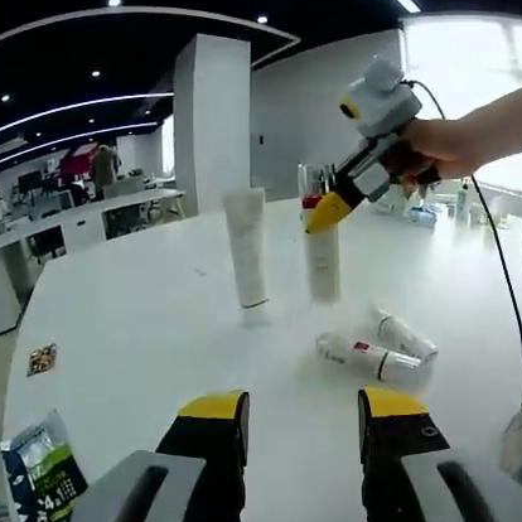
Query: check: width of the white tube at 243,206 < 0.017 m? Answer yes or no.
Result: no
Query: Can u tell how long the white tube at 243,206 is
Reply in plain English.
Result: A ruler laid along the white tube at 243,206 would read about 0.155 m.
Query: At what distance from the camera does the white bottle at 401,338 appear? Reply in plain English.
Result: Relative to the camera, the white bottle at 401,338 sits at a depth of 0.297 m.
